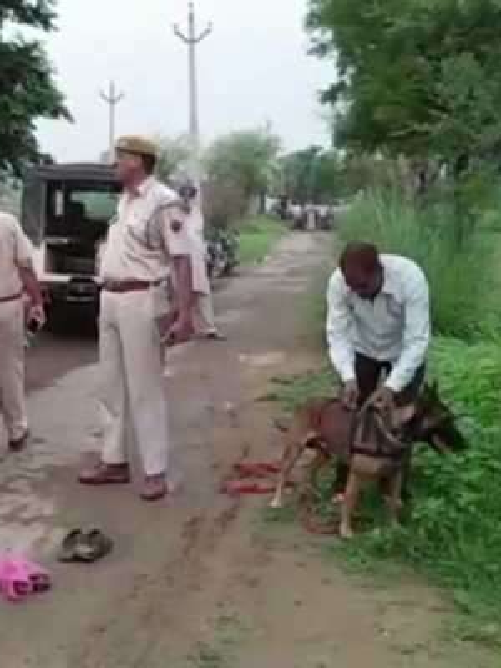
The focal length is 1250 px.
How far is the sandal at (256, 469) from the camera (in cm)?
752.7
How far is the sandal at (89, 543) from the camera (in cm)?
587.9
